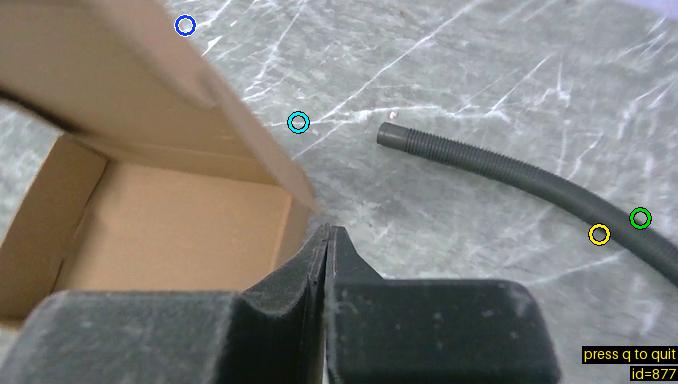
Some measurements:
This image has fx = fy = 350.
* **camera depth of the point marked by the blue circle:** 18.6 inches
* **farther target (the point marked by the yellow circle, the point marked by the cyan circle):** the point marked by the cyan circle
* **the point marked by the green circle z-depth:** 11.9 inches
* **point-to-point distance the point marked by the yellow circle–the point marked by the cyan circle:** 12.3 inches
